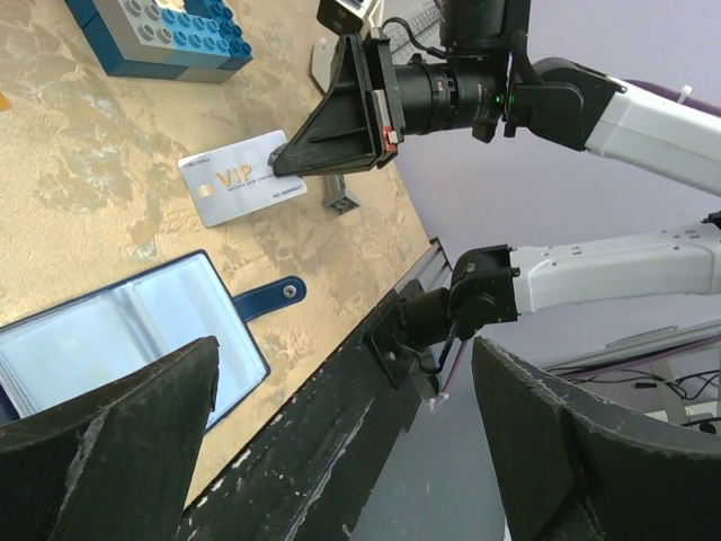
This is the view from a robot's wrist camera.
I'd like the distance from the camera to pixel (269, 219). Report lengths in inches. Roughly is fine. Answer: 16 in
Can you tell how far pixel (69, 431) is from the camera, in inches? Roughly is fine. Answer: 3 in
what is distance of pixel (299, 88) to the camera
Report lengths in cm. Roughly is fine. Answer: 54 cm
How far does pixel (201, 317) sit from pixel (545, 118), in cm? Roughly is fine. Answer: 30 cm
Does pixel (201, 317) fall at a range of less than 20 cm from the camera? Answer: No
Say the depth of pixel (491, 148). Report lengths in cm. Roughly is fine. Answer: 73 cm
